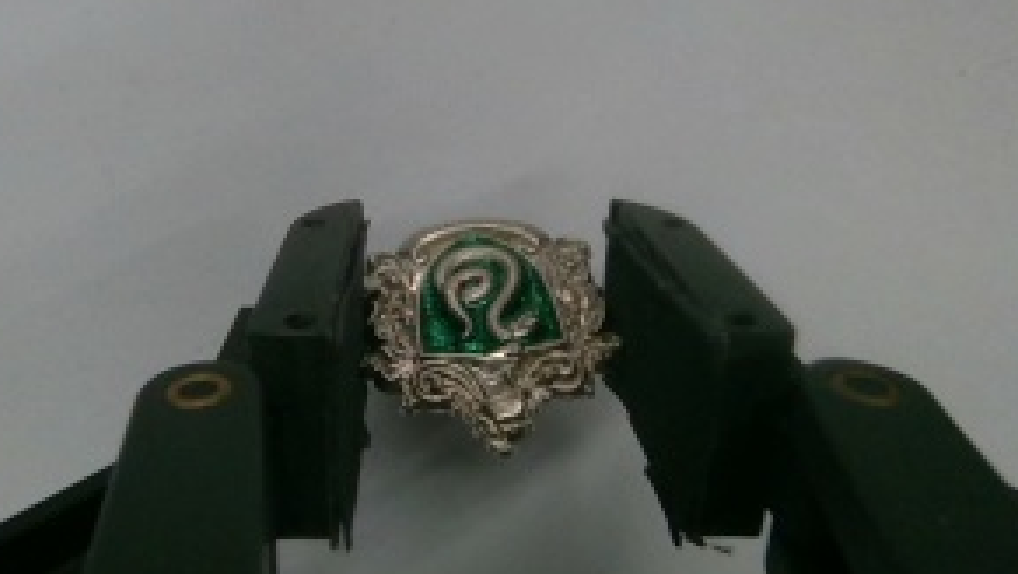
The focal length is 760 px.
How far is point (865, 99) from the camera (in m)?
0.142
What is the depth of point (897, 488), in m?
0.055
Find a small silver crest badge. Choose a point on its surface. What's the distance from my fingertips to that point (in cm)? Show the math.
Where the fingertips would meet: at (478, 264), depth: about 11.2 cm
Small silver crest badge: at (488, 302), depth: about 9.3 cm
Forward = object depth - fingertip depth = 9.3 - 11.2 = -1.9 cm
Right of the fingertips: about -0.1 cm
Down from the fingertips: about 0.4 cm
Total distance = sqrt(forward^2 + right^2 + down^2) = sqrt((-1.9)^2 + (-0.1)^2 + 0.4^2) = 1.9 cm
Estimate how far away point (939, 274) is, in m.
0.129
